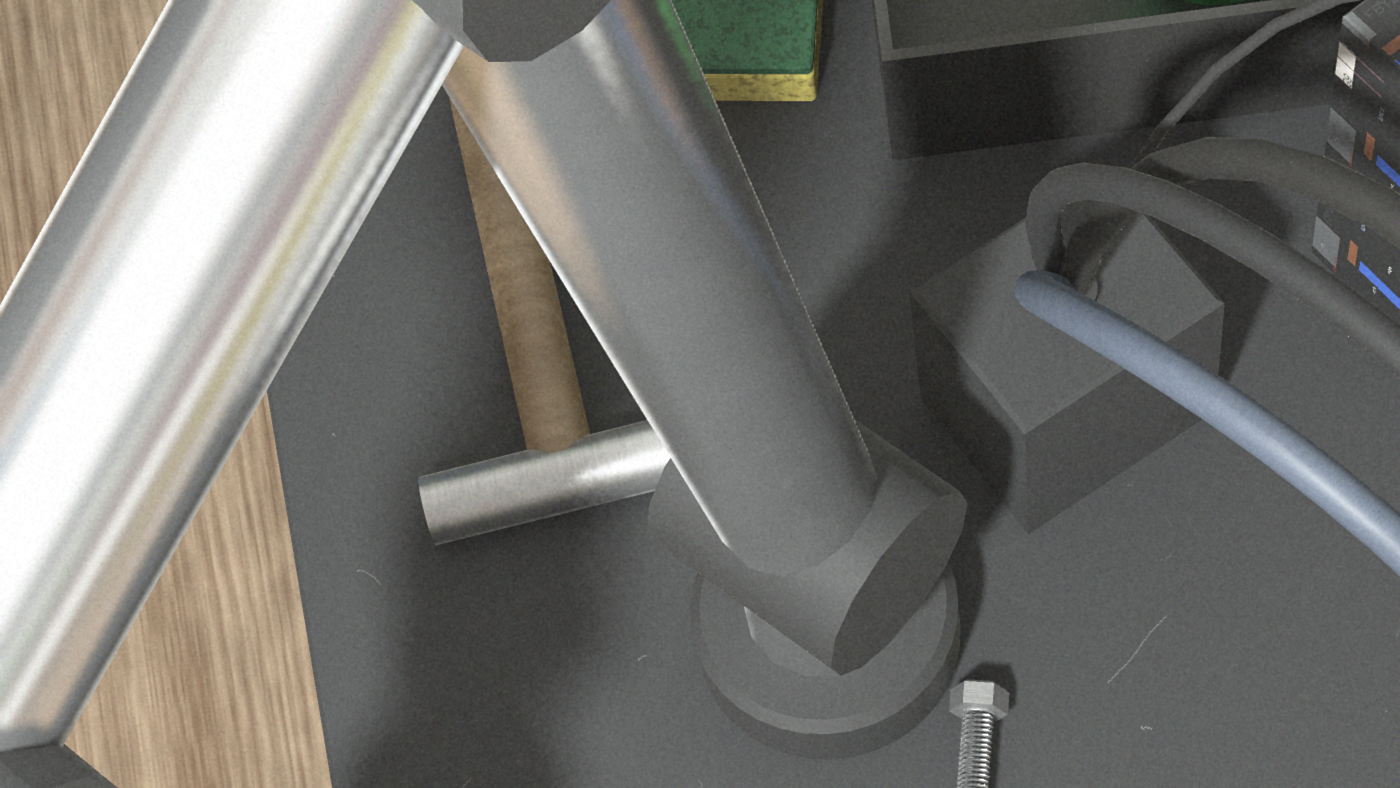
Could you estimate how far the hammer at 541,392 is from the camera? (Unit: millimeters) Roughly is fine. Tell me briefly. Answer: I'd estimate 1245 mm.
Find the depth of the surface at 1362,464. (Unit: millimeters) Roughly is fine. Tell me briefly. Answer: About 1223 mm.
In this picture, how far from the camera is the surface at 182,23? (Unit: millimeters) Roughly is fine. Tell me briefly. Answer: Close to 662 mm.
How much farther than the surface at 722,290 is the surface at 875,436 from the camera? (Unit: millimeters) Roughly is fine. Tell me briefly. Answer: It's 245 mm deeper.
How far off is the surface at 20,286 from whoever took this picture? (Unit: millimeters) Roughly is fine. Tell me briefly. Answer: I'd say 677 mm.
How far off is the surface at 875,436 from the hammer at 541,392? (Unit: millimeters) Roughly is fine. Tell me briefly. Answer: The distance is about 184 mm.
